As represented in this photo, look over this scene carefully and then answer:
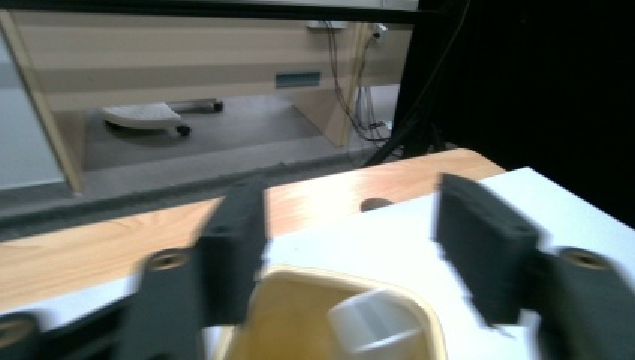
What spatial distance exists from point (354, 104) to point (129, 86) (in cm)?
95.4

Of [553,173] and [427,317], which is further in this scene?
[553,173]

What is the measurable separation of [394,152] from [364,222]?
1249 millimetres

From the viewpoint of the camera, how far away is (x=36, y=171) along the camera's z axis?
110.4 cm

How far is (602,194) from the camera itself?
3.355ft

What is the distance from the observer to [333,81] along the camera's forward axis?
1.47 meters

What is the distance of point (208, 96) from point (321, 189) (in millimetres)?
1014

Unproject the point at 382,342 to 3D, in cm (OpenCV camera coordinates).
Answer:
(2.7, 6.7, 13.4)

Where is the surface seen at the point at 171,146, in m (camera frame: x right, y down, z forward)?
(-0.702, -0.163, 1.553)

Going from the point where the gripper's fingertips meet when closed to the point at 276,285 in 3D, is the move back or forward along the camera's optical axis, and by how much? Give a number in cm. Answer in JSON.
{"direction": "forward", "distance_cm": 2.9}

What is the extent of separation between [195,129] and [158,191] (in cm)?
52.1

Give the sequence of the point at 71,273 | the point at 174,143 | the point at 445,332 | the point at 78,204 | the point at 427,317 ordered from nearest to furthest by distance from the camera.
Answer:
the point at 427,317
the point at 445,332
the point at 71,273
the point at 78,204
the point at 174,143

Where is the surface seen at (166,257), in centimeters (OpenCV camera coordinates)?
(-3.2, 1.6, 6.9)

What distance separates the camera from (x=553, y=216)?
38.0 centimetres

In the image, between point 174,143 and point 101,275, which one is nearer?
point 101,275

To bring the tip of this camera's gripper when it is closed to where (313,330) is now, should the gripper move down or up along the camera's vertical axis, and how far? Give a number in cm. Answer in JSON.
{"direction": "down", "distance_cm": 6.4}

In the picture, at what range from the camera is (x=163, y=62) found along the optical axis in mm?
1113

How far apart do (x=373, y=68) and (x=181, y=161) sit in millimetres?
978

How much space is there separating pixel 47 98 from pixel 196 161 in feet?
1.90

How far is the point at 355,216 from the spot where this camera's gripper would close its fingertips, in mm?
233

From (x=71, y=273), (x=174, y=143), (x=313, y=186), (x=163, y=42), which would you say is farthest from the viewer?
(x=174, y=143)

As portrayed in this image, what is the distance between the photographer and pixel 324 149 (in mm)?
1694

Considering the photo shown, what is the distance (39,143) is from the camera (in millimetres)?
1053

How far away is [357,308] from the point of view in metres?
0.14

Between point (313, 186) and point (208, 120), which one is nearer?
point (313, 186)

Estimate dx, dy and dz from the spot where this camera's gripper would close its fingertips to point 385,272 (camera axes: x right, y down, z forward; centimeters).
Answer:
(5.0, 7.3, 17.2)

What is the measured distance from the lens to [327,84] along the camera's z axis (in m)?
1.47
